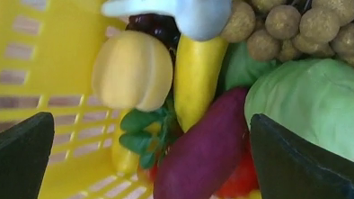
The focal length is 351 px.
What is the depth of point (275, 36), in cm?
21.9
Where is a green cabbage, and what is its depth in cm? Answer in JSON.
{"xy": [330, 107], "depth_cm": 19.4}
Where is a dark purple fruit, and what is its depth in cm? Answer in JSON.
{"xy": [200, 165], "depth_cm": 25.3}
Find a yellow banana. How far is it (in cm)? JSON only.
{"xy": [197, 80], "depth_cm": 26.5}
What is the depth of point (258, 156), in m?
0.14
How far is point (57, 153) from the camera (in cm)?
26.3
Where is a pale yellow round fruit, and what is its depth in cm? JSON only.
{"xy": [133, 70], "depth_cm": 25.0}
